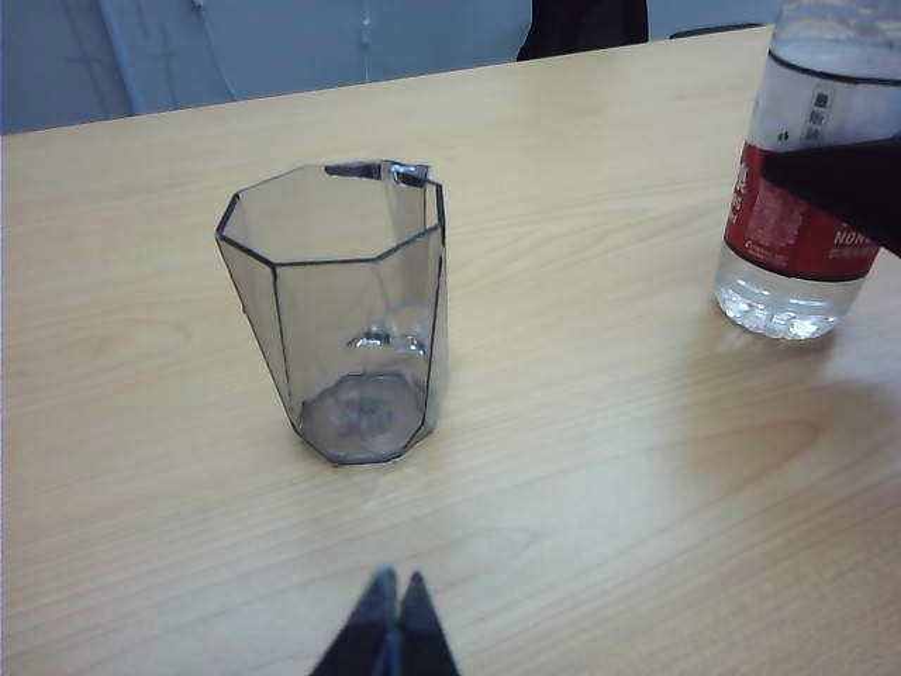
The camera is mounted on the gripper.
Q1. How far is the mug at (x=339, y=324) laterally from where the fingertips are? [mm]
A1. left: 33

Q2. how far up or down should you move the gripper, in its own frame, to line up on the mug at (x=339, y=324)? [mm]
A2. down: 20

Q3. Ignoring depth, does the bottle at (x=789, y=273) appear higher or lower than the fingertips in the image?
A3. higher

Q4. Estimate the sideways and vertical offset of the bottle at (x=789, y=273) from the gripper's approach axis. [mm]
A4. right: 159; down: 39

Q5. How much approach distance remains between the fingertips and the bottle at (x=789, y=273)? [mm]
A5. 214

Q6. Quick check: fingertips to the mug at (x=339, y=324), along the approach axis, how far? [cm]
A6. 12.5

